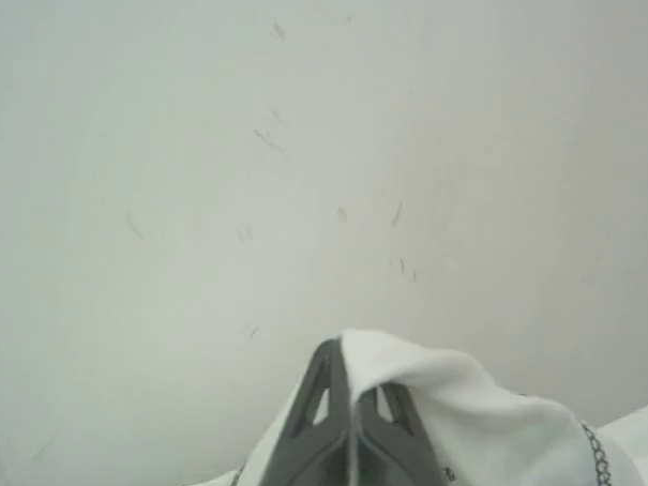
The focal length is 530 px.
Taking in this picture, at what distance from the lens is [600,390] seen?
712 mm

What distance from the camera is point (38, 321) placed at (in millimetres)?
487

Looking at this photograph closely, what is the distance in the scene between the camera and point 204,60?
0.483 m

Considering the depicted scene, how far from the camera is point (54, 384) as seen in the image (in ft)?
1.647

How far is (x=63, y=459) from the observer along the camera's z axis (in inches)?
20.45

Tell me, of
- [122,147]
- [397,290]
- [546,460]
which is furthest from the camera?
[397,290]

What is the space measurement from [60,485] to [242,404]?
19.0 cm

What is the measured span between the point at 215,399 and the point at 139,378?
0.257 ft

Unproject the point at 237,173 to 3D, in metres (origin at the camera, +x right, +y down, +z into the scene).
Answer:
(-0.080, -0.064, 0.508)

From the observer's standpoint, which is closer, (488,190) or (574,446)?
(574,446)

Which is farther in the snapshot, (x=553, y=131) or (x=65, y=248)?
(x=553, y=131)

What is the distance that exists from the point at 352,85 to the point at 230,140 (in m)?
0.130

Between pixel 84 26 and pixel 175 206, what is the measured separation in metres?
0.161

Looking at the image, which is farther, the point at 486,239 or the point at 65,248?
the point at 486,239

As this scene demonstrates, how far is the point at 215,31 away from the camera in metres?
0.481

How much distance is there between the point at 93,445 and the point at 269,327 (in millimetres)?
205

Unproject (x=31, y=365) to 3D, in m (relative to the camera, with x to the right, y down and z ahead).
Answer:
(-0.265, 0.112, 0.493)

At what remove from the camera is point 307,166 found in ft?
1.723

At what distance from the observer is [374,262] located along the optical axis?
567 mm

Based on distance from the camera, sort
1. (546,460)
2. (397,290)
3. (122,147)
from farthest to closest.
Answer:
1. (397,290)
2. (122,147)
3. (546,460)

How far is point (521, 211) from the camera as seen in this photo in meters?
0.609

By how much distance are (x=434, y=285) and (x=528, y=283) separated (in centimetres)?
13.3

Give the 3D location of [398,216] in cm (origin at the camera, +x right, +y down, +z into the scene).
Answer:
(8.0, -2.8, 56.4)
